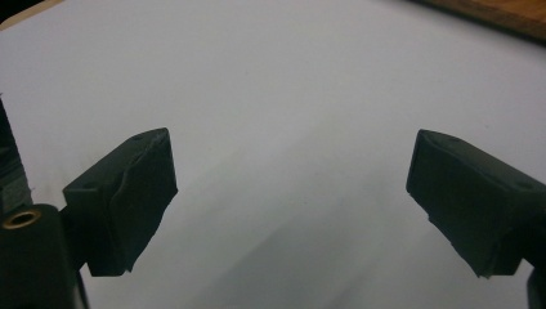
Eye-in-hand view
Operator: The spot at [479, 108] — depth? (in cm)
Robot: Around 14.5 cm.
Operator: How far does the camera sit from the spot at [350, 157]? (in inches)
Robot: Looks like 5.5 in.
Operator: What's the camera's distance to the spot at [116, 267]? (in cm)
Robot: It's 6.7 cm away.
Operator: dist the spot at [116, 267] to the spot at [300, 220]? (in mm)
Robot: About 79 mm, straight-line.
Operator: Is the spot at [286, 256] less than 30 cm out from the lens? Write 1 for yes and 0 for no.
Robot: 1
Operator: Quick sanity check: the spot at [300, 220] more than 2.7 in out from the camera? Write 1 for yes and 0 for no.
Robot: 1
